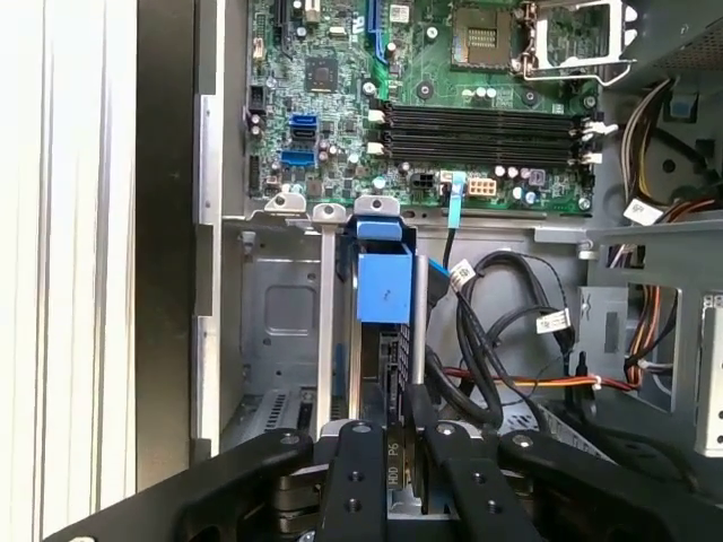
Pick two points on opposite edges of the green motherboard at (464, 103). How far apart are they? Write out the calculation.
Physical span ≈ 24.2 cm
Edge pixels: (248, 95), (596, 109)
Span in pixels = √((596 - 248)² + (109 - 95)²) = 348 px
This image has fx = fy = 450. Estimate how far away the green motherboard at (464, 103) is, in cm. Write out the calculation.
Depth = focal length · physical span / span in pixels = 450 · 24.2 / 348 = 31.3 cm
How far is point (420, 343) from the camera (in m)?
0.18
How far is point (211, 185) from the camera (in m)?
0.15
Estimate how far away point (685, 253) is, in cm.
23.6
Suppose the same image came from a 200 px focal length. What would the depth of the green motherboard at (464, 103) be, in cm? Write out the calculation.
Depth = focal length · physical span / span in pixels = 200 · 24.2 / 348 = 13.9 cm
